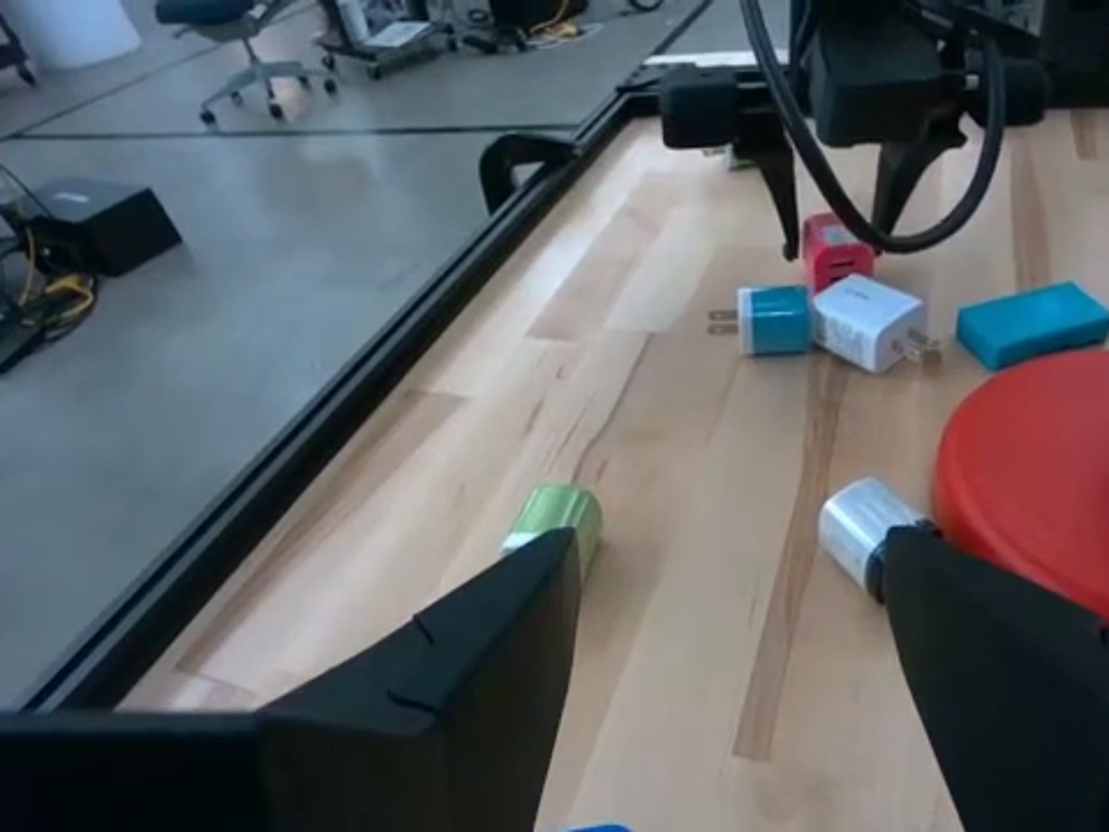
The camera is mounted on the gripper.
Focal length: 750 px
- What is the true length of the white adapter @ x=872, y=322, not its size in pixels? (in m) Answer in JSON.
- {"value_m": 0.060}
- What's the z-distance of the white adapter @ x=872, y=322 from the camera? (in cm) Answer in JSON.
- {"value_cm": 35.2}
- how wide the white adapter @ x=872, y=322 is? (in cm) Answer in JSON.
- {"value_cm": 4.0}
